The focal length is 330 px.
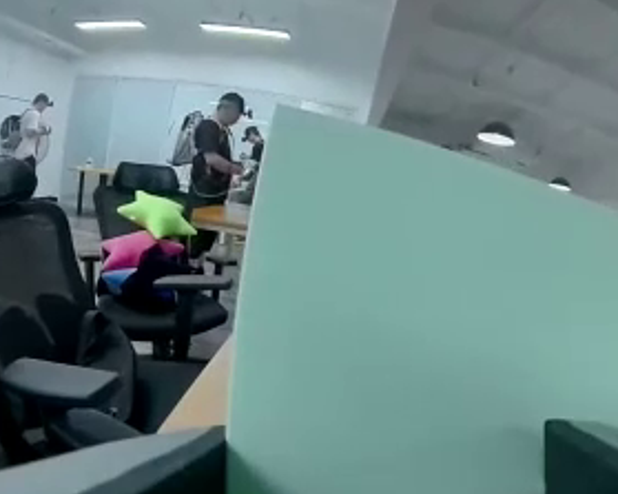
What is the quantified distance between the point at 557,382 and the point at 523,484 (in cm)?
3.7

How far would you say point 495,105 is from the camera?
5.681m

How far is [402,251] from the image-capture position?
0.104 meters

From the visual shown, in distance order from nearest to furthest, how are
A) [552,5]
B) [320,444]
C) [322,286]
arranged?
1. [320,444]
2. [322,286]
3. [552,5]

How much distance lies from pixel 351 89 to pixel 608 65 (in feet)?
13.206

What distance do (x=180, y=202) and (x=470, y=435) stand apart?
202.5cm

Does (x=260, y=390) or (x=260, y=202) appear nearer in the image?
(x=260, y=390)

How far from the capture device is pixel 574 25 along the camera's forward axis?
9.151ft

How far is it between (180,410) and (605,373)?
19.31 inches

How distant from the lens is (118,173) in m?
1.730

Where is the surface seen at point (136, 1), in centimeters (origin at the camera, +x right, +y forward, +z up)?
(-292.1, 462.4, 382.1)

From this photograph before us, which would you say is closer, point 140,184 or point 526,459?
point 526,459

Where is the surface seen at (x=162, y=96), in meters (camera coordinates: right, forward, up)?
(-2.554, 5.501, 2.521)

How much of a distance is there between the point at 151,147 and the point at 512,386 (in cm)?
648.0

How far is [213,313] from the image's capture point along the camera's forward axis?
1419 millimetres

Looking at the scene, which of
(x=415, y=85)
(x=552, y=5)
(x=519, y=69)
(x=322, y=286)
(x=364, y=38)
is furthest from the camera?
(x=415, y=85)

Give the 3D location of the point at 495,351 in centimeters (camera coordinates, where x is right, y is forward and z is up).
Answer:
(5.8, 9.2, -3.4)

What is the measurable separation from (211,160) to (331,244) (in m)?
2.649

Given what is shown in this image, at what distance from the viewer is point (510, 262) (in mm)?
105

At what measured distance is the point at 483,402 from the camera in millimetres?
86

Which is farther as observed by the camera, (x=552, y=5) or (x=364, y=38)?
(x=364, y=38)

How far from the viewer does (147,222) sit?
5.362 feet

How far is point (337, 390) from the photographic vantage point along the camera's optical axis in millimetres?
85
